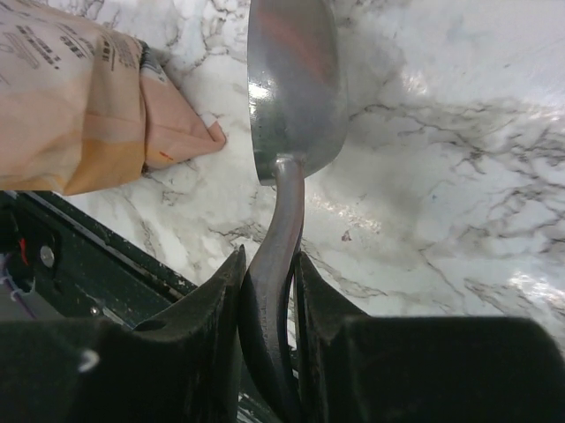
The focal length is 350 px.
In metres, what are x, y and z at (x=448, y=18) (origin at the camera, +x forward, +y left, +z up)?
(0.194, -0.092, 0.110)

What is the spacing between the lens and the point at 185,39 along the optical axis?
0.936 ft

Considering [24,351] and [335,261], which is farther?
[335,261]

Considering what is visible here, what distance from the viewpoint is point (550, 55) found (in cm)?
17.5

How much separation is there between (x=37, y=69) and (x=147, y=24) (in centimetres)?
14.0

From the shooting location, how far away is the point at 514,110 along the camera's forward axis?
0.612 feet

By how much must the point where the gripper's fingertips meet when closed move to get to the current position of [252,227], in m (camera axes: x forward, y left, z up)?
(0.136, 0.021, 0.008)

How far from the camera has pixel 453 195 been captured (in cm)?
20.8

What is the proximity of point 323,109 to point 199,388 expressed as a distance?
0.359ft

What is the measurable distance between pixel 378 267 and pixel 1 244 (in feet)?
1.587

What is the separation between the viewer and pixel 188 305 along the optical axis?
89 millimetres

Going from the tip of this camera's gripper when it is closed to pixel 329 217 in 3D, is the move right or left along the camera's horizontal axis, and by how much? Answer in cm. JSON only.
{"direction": "right", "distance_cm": 3.8}

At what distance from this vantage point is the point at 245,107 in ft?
0.880

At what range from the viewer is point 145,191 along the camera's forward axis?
1.120ft

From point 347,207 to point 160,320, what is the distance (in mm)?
182

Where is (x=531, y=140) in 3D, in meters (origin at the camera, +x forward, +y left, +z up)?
(0.185, -0.133, 0.039)

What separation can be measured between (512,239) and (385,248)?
0.073 m

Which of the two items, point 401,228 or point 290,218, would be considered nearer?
point 290,218

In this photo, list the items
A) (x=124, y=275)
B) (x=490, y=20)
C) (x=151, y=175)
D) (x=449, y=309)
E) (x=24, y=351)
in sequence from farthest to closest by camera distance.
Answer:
(x=124, y=275) → (x=151, y=175) → (x=449, y=309) → (x=490, y=20) → (x=24, y=351)

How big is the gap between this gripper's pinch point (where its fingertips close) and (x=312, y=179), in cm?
11.5

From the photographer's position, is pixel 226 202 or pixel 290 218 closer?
pixel 290 218

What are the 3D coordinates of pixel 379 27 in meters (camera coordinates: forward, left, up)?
(0.212, -0.058, 0.115)

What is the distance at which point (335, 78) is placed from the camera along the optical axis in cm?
14.2

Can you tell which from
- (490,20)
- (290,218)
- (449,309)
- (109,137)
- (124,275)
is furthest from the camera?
(124,275)

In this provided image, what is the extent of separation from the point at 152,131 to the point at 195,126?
34 millimetres

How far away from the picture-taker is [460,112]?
199mm

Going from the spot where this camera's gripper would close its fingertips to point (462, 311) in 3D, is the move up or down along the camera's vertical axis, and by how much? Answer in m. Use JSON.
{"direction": "down", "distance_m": 0.042}
